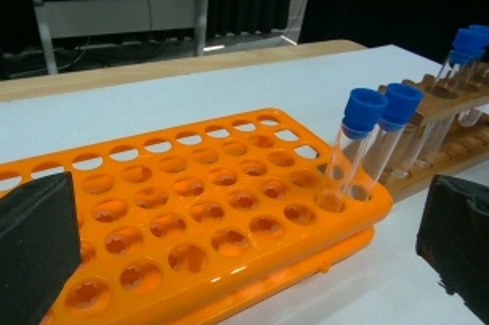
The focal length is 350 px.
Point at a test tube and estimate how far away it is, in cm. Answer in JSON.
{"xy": [366, 103], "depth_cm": 15.8}
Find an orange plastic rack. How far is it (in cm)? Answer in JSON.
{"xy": [209, 232], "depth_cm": 17.2}
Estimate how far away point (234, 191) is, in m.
0.200
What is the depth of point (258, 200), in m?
0.195
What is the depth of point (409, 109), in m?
0.160
